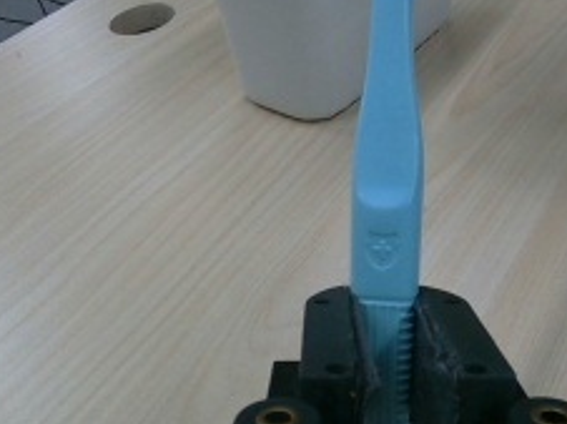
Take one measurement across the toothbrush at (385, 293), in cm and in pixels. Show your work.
Actual size ≈ 1.0 cm
Endpoints: (352, 292), (414, 294)
Size in the image = √((414 - 352)² + (294 - 292)²) = 62 px
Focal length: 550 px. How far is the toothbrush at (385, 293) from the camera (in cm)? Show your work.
Depth = focal length × actual size / size in the image = 550 × 1.0 / 62 = 8.9 cm
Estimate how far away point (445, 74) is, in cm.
31.6
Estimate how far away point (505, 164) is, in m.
0.26
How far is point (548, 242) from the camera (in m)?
0.23
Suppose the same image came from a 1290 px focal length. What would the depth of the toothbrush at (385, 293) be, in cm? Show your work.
Depth = focal length × actual size / size in the image = 1290 × 1.0 / 62 = 20.8 cm
